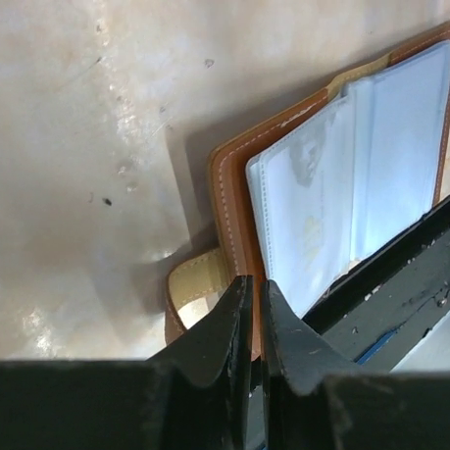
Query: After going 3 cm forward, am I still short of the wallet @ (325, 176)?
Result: Yes
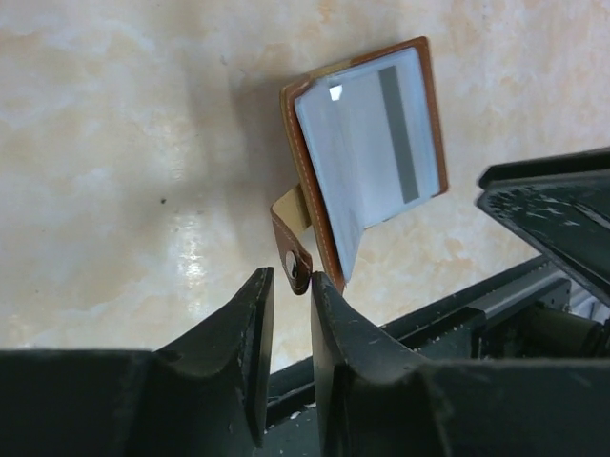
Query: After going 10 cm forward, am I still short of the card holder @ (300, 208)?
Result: No
